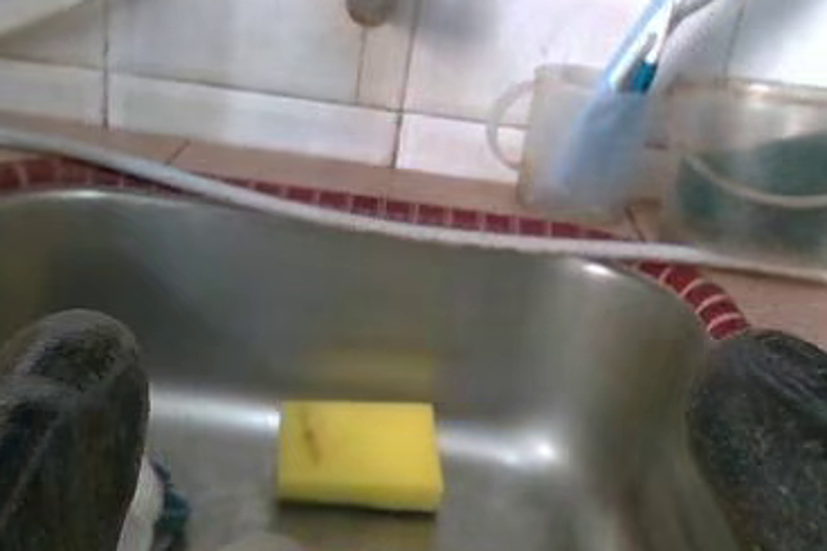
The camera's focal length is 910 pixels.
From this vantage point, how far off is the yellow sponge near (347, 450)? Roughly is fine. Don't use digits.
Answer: fifty-two centimetres
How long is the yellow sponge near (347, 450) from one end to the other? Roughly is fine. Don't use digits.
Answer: nine centimetres
